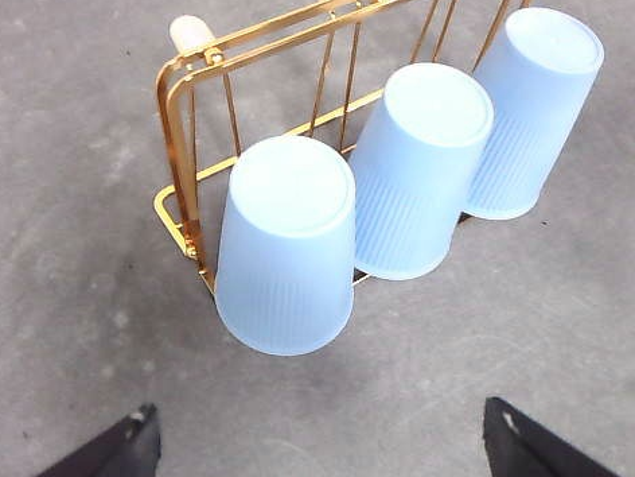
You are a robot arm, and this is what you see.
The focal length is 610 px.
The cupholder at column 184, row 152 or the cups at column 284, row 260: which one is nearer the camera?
the cups

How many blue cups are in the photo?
Three

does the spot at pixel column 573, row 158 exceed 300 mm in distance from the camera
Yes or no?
yes

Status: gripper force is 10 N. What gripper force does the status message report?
10 N

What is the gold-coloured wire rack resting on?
The rack is resting on a grey surface.

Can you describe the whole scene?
Light blue cups sit upside down in a row on a gold-coloured wire rack. The rack stands on a plain grey surface, and dark gripper tips show at the bottom corners of the view.

